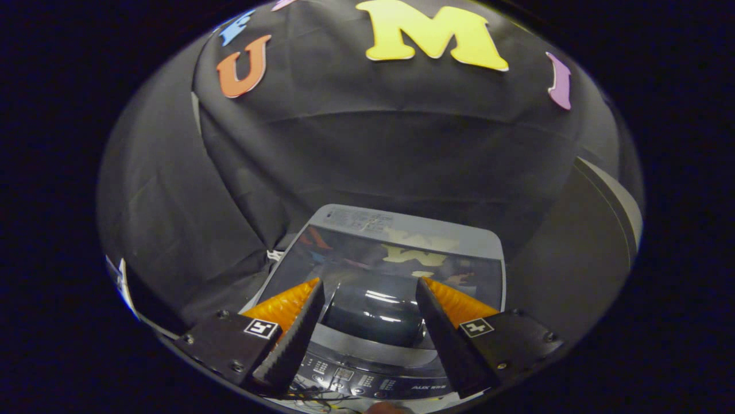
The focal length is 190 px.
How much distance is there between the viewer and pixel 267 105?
0.313m

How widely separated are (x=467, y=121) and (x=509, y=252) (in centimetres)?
47.9

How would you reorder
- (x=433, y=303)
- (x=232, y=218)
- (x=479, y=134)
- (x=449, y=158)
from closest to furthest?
1. (x=433, y=303)
2. (x=479, y=134)
3. (x=449, y=158)
4. (x=232, y=218)

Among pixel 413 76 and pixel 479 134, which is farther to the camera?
pixel 479 134

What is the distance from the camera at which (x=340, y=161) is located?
39.8 centimetres

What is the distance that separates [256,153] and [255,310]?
499 millimetres

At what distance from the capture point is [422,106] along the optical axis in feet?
0.886

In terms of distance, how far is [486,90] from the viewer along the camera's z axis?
20.7 cm

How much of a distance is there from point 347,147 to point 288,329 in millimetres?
371

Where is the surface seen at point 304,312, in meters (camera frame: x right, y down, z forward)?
(-0.043, 0.074, 0.093)

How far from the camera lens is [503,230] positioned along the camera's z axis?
0.425 m

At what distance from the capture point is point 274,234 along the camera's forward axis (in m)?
0.687

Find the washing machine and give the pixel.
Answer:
[396,253]

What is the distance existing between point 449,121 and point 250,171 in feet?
1.859

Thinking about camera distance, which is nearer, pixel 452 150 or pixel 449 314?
pixel 449 314

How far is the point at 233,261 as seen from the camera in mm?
708

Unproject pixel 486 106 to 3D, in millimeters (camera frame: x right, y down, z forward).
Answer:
(206, -214, 233)

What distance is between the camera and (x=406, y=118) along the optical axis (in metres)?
0.296

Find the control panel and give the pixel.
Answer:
(367, 379)
